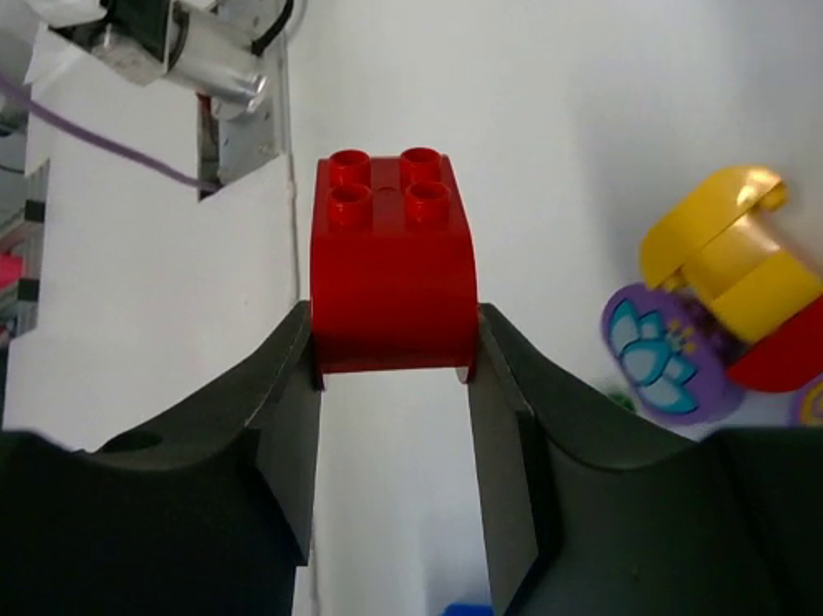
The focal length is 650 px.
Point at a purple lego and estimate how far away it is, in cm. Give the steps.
Pixel: (663, 338)
Edge pixels: (638, 283), (714, 419)
Apparent size = sqrt((714 - 638)^2 + (419 - 283)^2) = 156 px
Real size ≈ 6.2 cm
Distance = focal length * real size / apparent size = 650 * 6.2 / 156 = 25.8 cm
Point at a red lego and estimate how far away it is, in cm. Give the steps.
Pixel: (393, 269)
Edge pixels: (312, 263), (473, 256)
Apparent size = sqrt((473 - 312)^2 + (263 - 256)^2) = 161 px
Real size ≈ 3.1 cm
Distance = focal length * real size / apparent size = 650 * 3.1 / 161 = 12.5 cm
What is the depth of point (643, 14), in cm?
33.6
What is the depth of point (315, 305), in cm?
12.5
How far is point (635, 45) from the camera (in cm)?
33.6
